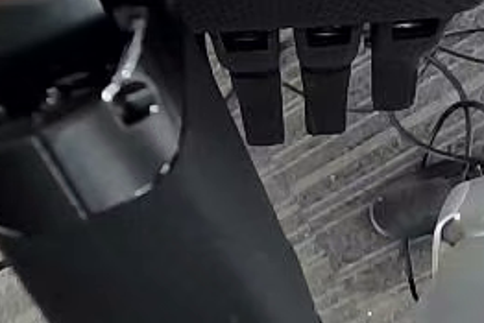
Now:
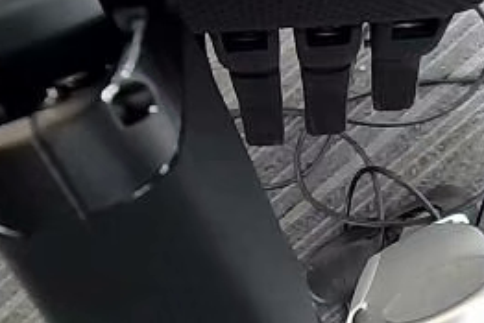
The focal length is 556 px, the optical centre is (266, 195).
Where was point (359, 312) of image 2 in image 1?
[449, 223]
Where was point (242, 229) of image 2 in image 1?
on the gripper
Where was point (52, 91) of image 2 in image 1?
on the gripper
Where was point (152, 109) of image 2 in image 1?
on the gripper
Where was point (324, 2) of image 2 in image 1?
on the gripper
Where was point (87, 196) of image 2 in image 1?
on the gripper
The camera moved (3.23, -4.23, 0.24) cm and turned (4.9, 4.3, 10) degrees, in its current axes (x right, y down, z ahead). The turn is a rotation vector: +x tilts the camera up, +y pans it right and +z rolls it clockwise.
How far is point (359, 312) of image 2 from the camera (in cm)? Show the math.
Same point in image 1: (449, 223)
Lens distortion: small
Corrected for the turn = (449, 223) rotated by (-4.9, -4.3, -10) degrees = (411, 241)
Disparity in y = 241 − 312 = -71 px
Pixels from centre = 241 − 195 = 46 px
Depth = (focal length × move down − pixels from centre × move ahead) / disparity = (556 × (-4.23) − 46 × 0.24) / (-71) = (-2351.88 − 11.04) / (-71) = -2362.92 / (-71) = 33.3 cm
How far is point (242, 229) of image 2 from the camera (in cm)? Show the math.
Same point in image 1: it moves with the camera, so can't triangulate
Depth by eye ≈ 7.4 cm
